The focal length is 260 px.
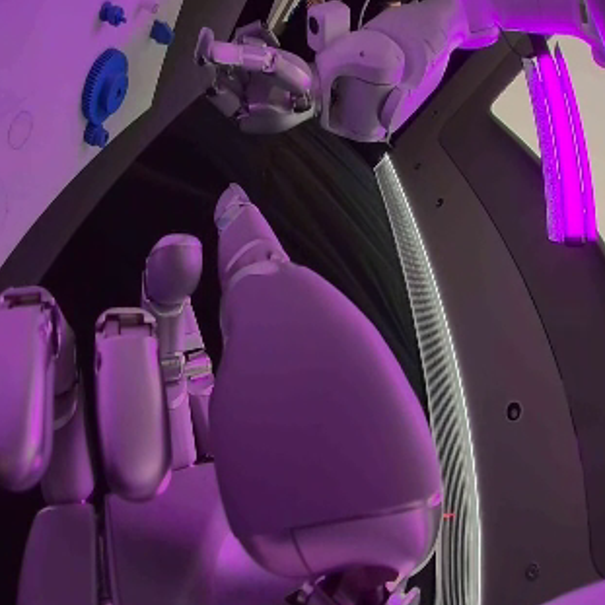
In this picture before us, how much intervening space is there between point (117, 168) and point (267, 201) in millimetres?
792

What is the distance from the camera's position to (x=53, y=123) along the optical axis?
12.1cm

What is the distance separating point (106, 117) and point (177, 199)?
0.592m

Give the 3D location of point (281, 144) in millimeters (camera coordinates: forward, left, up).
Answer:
(1421, 98, 729)

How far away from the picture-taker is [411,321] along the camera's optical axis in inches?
69.35

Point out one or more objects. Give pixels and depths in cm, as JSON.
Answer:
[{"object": "blue gear", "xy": [104, 84], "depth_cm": 15.1}]

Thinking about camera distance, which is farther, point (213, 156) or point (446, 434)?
point (446, 434)

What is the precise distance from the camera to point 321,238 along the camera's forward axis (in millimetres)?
1280

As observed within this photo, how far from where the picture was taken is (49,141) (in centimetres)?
12.6

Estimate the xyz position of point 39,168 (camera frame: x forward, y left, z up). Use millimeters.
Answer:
(128, 203, 91)

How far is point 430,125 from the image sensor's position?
2454mm

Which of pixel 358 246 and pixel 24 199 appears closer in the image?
pixel 24 199

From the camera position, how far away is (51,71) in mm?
93

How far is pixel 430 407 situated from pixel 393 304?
541 mm

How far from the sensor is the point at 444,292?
5.634 feet

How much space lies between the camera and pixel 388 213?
2443 mm

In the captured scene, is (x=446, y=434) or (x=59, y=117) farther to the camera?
(x=446, y=434)

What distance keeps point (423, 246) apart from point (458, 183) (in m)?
0.530
